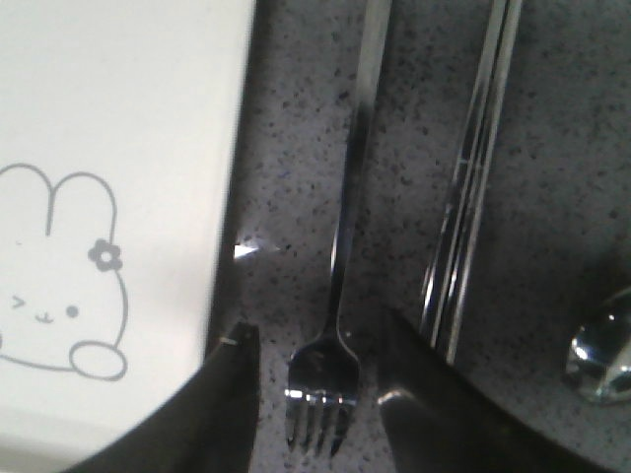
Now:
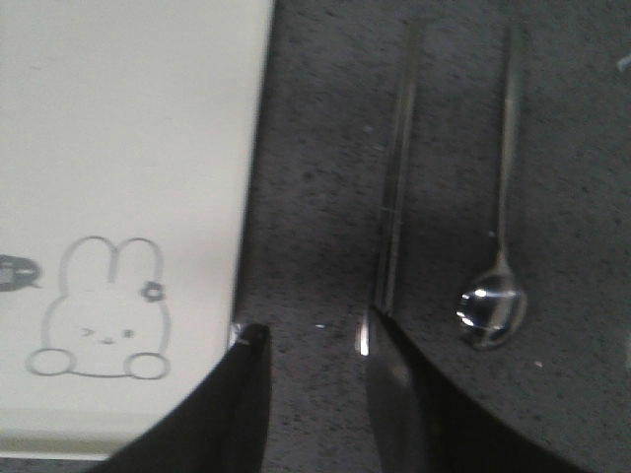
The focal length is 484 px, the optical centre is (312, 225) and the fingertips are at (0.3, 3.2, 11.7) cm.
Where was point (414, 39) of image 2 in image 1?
out of view
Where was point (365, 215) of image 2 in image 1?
[430, 168]
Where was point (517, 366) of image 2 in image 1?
out of view
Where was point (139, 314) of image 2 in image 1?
[87, 286]
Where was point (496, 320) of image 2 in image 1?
[627, 357]
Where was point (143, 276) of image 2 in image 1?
[93, 231]
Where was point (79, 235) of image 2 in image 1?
[5, 160]
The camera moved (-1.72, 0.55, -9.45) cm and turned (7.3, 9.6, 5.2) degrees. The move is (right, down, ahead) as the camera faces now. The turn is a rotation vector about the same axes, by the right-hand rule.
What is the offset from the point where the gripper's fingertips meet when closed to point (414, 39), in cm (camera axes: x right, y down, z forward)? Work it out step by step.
Match in image 1: out of view, so can't triangulate
Estimated depth ≈ 27.0 cm
Right of the camera ≈ 5.6 cm
Down from the camera ≈ -10.2 cm
From the fingertips = (right, down, depth) − fingertips = (5.6, -10.2, 27.0) − (0.3, 3.2, 11.7) = (5.3, -13.4, 15.3) cm
Between the fingers? no
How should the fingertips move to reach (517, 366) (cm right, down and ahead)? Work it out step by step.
Match in image 1: out of view, so can't triangulate
Estimated depth ≈ 27.0 cm
Right of the camera ≈ 11.3 cm
Down from the camera ≈ 7.8 cm
From the fingertips = (right, down, depth) − fingertips = (11.3, 7.8, 27.0) − (0.3, 3.2, 11.7) = (11.0, 4.6, 15.3) cm
Between the fingers? no
